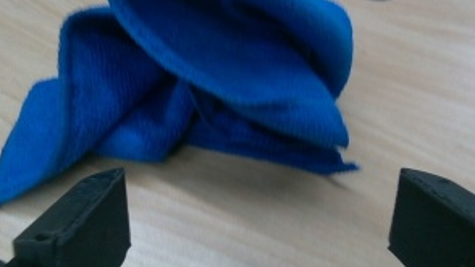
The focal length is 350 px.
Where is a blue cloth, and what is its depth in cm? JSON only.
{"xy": [205, 63], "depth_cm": 13.7}
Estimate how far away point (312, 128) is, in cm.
13.6
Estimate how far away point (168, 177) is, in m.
0.173
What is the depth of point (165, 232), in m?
0.156
